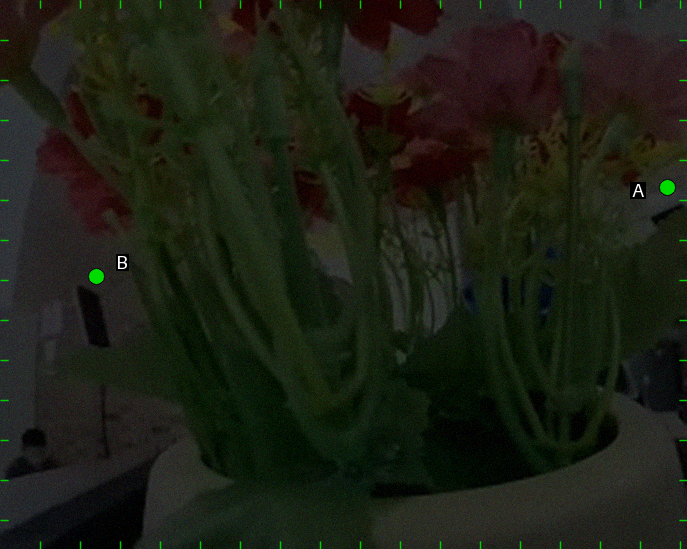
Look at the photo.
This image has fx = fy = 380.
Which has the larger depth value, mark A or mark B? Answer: Given mark A and mark B, the farther one from the lens is mark B.
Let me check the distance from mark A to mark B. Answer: The distance of mark A from mark B is about 12.2 feet.
